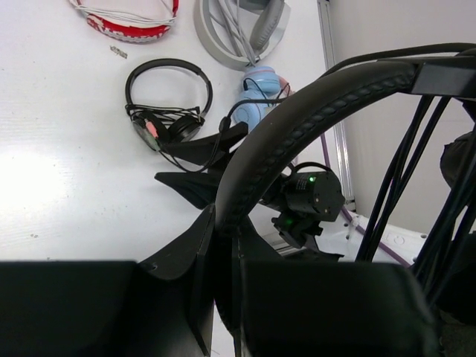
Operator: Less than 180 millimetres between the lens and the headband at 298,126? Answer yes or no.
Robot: yes
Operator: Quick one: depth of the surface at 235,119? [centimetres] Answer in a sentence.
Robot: The surface at 235,119 appears at a camera distance of 62.6 centimetres.
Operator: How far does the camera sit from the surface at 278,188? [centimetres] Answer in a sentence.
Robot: The estimated depth of the surface at 278,188 from the camera is 41.2 centimetres.
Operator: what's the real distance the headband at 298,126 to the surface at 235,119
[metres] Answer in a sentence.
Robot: Measured in 3D, the distance from the headband at 298,126 to the surface at 235,119 is 0.545 metres.
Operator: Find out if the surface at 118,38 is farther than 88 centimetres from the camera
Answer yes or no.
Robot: no
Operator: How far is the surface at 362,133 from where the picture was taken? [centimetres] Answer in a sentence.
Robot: The camera sees the surface at 362,133 at a depth of 84.3 centimetres.
